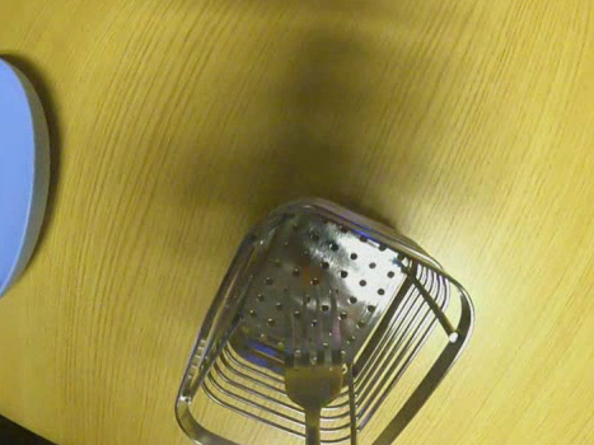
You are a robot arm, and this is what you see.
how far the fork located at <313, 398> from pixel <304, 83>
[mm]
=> Measured in 3D, the distance from the fork located at <313, 398> to pixel <304, 83> is 178 millimetres.
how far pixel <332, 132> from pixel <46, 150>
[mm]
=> Measured in 3D, the distance from pixel <332, 132> to pixel <46, 150> is 170 millimetres.
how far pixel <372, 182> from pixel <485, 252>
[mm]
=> Measured in 3D, the distance from pixel <372, 182> to pixel <485, 252> is 73 millimetres.
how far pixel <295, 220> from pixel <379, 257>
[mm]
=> Measured in 3D, the distance from pixel <295, 220> to pixel <379, 257> is 45 millimetres.
